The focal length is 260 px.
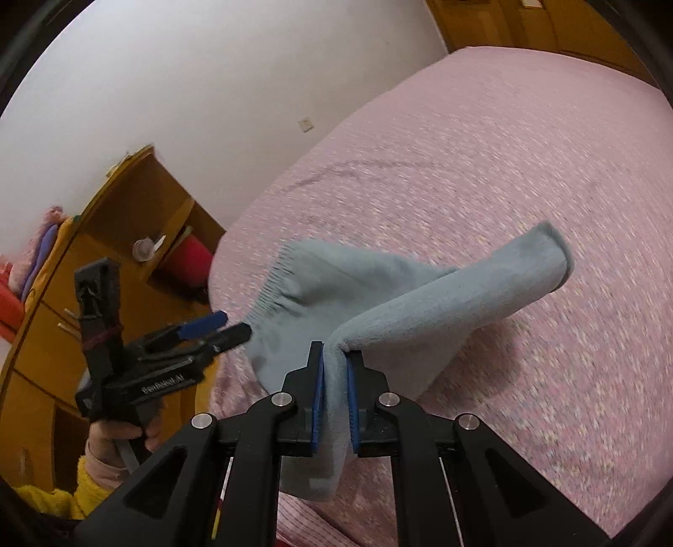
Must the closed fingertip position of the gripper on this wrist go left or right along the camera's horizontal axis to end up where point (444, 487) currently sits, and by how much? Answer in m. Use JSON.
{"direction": "right", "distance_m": 0.024}

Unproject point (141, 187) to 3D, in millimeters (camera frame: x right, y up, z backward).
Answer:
(-902, 437, -900)

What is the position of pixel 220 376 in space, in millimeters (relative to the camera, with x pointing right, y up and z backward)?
(-134, -111, -268)

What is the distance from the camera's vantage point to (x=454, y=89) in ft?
1.53

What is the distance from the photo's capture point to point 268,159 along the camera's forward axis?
55.71 inches

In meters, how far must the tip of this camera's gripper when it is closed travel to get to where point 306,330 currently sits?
0.11

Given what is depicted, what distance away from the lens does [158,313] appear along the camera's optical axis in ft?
2.90

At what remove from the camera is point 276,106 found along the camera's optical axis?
1320 mm

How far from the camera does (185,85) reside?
36.59 inches

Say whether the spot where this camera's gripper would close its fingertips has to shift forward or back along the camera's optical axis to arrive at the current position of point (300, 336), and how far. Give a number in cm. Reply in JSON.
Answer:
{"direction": "forward", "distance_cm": 10.9}

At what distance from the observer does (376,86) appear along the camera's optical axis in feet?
5.46

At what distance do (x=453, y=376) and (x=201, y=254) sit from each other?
1.20 meters

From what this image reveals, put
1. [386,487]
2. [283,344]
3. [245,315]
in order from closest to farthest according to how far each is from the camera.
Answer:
[386,487] → [283,344] → [245,315]

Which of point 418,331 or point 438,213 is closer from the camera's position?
point 418,331

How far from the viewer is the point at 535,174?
22.1cm

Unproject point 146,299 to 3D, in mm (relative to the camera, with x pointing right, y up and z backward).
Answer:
(-767, -71, -849)

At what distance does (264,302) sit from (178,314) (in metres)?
0.95

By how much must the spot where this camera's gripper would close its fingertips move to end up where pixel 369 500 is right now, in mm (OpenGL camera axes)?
(23, -118, -5)

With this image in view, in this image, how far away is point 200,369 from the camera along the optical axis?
14.9cm

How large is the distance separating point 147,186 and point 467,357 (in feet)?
4.40

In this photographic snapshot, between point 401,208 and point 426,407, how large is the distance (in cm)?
21.8

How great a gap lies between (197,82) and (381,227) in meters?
1.50

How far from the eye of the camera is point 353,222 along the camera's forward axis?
0.31 metres

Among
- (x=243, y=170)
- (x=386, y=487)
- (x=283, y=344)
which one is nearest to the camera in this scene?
(x=386, y=487)

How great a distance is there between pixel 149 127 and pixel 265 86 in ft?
2.45

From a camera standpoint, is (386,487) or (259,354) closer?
(386,487)

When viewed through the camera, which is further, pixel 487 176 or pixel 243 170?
pixel 243 170
